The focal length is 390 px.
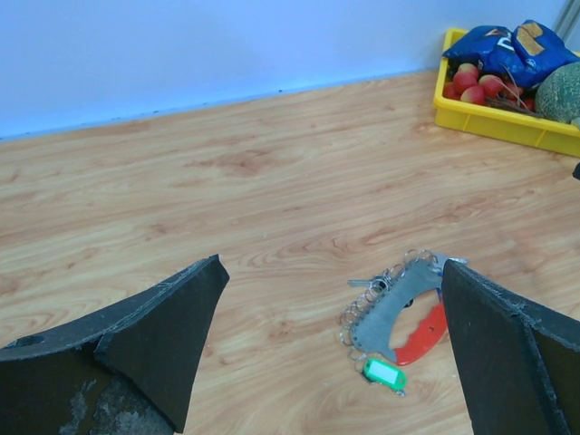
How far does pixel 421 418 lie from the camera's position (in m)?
0.397

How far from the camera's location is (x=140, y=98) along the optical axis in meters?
0.697

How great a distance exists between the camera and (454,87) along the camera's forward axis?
0.658 m

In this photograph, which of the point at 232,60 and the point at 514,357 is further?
the point at 232,60

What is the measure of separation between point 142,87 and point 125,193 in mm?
203

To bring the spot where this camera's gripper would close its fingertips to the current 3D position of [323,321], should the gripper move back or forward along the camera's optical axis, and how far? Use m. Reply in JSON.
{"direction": "forward", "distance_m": 0.319}

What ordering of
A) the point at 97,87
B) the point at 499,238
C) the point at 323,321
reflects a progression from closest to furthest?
the point at 323,321 < the point at 499,238 < the point at 97,87

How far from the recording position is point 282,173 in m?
0.611

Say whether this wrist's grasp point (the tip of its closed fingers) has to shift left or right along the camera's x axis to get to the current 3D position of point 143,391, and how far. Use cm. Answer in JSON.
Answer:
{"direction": "left", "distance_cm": 4.9}

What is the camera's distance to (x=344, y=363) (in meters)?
0.435

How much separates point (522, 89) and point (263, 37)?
17.63 inches

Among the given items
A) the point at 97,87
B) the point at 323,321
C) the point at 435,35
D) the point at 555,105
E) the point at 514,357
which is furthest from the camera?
the point at 435,35

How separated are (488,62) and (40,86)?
0.724 meters

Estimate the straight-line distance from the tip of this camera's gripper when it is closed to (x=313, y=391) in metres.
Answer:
0.320

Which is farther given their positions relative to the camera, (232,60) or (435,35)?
(435,35)

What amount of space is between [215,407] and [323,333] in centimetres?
13.9

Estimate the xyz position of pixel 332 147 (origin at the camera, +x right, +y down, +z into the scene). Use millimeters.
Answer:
(71, -116, 643)

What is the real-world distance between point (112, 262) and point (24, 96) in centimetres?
33.0

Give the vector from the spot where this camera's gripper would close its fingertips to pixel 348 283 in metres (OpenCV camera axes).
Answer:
(0.060, 0.065, 0.346)

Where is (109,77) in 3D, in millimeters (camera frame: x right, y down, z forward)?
(-286, -223, 657)

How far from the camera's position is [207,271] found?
0.455 feet

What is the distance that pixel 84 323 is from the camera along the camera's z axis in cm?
8.9

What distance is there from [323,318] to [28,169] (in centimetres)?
49.8

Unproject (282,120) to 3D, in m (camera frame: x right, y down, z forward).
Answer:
(-0.011, -0.169, 0.686)

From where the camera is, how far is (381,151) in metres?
0.635

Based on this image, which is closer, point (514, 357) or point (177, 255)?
point (514, 357)

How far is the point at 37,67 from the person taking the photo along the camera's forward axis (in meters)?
0.622
